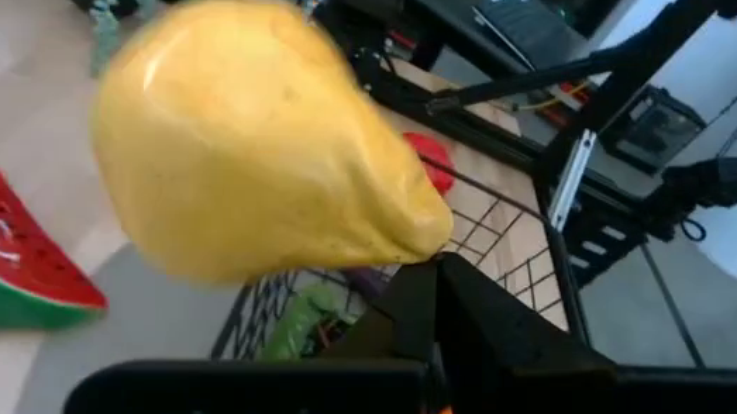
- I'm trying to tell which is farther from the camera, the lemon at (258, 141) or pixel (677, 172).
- pixel (677, 172)
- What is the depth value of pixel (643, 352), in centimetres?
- 204.4 cm
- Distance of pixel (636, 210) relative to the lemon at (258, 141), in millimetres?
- 857 mm
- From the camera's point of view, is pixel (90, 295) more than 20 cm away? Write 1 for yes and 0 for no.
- 1
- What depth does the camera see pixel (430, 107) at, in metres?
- 0.670 m
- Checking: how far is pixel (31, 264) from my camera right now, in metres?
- 0.298 m
